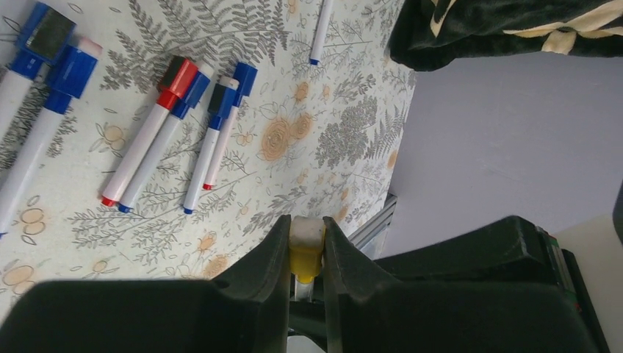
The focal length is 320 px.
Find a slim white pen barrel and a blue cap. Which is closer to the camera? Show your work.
Slim white pen barrel: at (24, 168), depth ≈ 15.5 cm
Blue cap: at (245, 73), depth ≈ 24.1 cm
Depths: 15.5 < 24.1
Closer to the camera: slim white pen barrel
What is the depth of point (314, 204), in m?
0.43
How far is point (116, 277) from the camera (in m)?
0.23
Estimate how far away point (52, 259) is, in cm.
18.9
